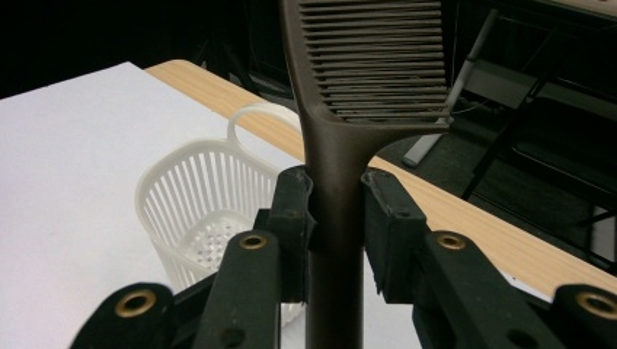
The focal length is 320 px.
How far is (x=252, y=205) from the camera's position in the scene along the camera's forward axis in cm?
27.5

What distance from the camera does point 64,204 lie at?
0.301 m

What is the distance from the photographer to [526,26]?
1216mm

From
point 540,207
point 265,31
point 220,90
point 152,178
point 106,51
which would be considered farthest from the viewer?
point 265,31

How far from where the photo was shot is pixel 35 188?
0.311 meters

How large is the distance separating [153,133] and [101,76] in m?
0.169

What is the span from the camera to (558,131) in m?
0.915

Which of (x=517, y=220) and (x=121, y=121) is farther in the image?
(x=517, y=220)

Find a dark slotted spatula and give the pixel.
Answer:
(368, 66)

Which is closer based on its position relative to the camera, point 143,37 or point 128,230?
point 128,230

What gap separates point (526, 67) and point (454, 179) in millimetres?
548

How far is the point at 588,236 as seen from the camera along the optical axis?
118.6 cm

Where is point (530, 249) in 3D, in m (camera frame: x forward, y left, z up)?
(0.346, -0.245, -0.083)

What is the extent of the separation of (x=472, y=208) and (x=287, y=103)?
1439mm

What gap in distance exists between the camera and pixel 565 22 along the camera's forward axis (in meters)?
0.714

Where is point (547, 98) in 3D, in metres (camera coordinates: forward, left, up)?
(1.063, -0.812, 0.257)

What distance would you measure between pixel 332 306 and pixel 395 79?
0.204 ft

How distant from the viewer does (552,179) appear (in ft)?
2.858
